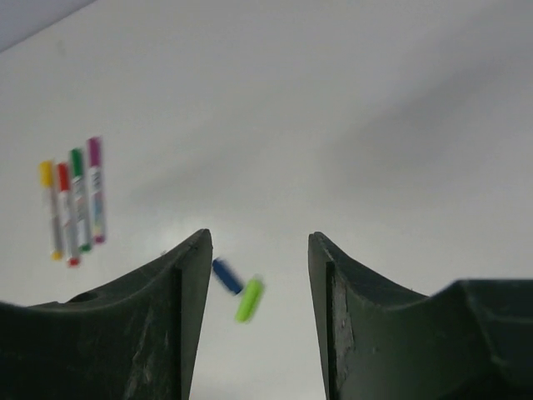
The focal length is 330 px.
Hand placement for shoving the red pen seen at (x=65, y=199) away from the gripper: left or right side of it, from the camera's view?
Answer: right
If the camera panned right, would the red pen seen at (x=65, y=199)'s distance from the centre of the view grow?
Answer: yes
Does the pink pen seen at (x=93, y=143) fall inside the right half of the frame?
Answer: no
If the yellow pen seen at (x=47, y=166) were knocked straight sideways toward the farther of the photo's left and right edges, which edge would it head for, left or right?
Answer: right
I want a half-size crop that includes the yellow pen seen at (x=47, y=166). Which half do I discard, right or left?
Answer: right
Hit the pink pen seen at (x=93, y=143) sideways toward the farthest side edge of the frame. Which way is that, left or right?
Answer: right
